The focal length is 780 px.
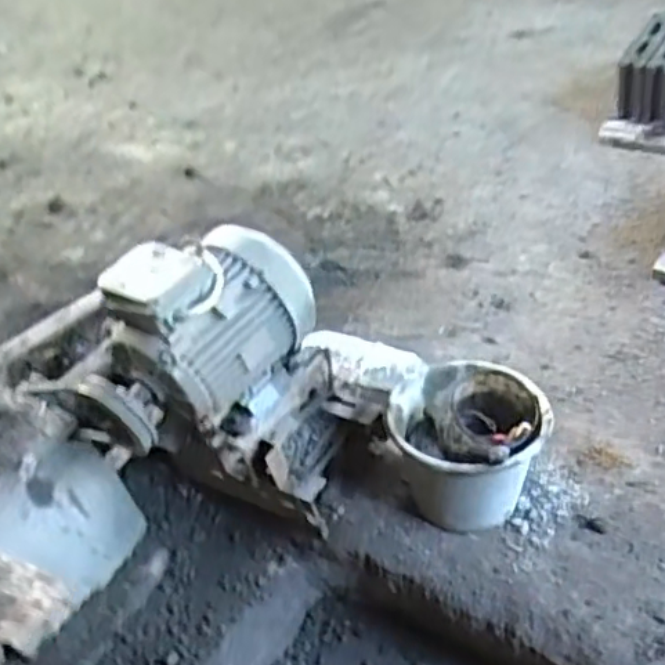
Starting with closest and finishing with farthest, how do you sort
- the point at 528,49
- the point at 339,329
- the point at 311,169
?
the point at 339,329, the point at 311,169, the point at 528,49

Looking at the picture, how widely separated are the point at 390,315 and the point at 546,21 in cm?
127.5

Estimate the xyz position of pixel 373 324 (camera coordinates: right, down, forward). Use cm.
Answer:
(9.0, -1.5, 167.2)

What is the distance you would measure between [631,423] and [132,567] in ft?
2.991

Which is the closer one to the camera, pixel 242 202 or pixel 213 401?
pixel 213 401

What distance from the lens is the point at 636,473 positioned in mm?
1291

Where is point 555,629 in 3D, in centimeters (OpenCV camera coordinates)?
(32.8, 44.2, 108.4)

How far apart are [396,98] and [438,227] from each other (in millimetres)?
426

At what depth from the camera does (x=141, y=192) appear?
2016mm

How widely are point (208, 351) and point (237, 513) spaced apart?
1.195 feet

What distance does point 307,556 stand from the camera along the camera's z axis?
4.355 ft

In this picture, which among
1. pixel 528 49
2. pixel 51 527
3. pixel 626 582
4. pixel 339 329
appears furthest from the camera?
pixel 528 49

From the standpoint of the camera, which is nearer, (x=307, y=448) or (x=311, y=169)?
(x=307, y=448)

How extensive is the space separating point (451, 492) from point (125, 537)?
0.568 meters

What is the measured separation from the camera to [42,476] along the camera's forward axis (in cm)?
122.2

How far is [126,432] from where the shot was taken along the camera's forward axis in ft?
3.883

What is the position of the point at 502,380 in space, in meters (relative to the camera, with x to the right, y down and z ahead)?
(0.277, 0.078, 1.250)

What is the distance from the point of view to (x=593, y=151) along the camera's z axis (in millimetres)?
1912

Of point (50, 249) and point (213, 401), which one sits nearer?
point (213, 401)

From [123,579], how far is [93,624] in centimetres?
8.0

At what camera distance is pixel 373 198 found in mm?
1968

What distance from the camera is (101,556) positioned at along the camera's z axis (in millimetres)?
1343

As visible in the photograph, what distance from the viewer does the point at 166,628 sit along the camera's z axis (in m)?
1.297
